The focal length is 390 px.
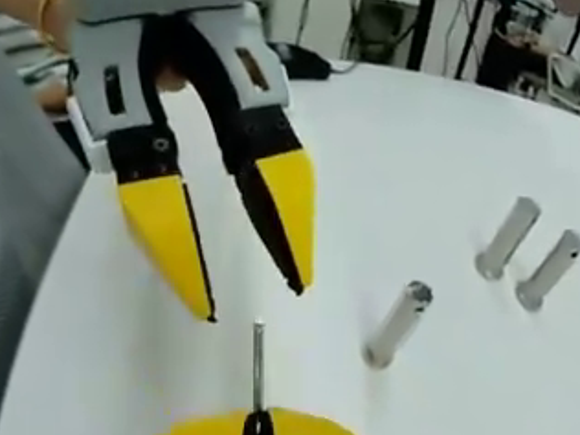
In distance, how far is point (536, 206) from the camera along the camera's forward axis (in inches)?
8.82

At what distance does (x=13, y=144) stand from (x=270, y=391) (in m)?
0.245

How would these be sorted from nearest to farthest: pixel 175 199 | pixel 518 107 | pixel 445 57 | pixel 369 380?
pixel 175 199 → pixel 369 380 → pixel 518 107 → pixel 445 57

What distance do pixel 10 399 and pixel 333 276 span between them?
0.676ft

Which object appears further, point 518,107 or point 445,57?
point 445,57

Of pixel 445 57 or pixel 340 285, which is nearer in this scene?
pixel 340 285

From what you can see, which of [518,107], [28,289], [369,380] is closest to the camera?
[369,380]

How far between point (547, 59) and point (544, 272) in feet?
7.161

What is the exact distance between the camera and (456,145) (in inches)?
15.57

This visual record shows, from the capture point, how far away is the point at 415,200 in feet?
1.024

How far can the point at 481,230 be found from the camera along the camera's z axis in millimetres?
299

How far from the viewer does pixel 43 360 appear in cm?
17.0

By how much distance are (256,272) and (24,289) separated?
0.171 meters

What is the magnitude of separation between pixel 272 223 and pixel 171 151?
0.135ft

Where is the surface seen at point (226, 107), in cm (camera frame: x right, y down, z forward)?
(-2.4, -4.3, 14.5)

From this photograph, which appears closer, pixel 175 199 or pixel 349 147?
pixel 175 199

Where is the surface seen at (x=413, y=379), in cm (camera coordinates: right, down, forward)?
(7.1, 8.9, 19.8)

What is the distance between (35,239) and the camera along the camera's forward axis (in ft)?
0.802

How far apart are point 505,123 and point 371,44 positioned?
77.19 inches

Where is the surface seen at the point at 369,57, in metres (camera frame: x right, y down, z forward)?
(0.510, -0.988, 2.244)

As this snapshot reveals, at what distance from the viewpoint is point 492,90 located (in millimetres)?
559

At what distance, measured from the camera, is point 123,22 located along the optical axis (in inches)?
5.39

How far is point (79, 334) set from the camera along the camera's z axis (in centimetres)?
18.7
